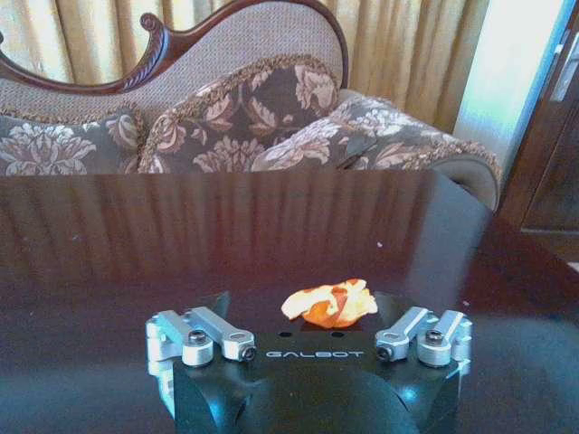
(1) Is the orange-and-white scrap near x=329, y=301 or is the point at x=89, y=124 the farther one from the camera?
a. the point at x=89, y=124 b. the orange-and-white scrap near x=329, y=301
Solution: a. the point at x=89, y=124
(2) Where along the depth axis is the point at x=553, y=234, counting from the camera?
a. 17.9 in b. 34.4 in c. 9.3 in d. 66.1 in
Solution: d. 66.1 in
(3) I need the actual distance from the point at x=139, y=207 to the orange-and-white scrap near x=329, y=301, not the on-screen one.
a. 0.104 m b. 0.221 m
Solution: b. 0.221 m
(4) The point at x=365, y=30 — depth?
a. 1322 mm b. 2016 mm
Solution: b. 2016 mm
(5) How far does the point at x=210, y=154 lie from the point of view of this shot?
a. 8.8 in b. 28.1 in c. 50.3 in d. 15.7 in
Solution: c. 50.3 in
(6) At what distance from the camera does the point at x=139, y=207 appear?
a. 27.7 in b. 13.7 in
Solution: b. 13.7 in
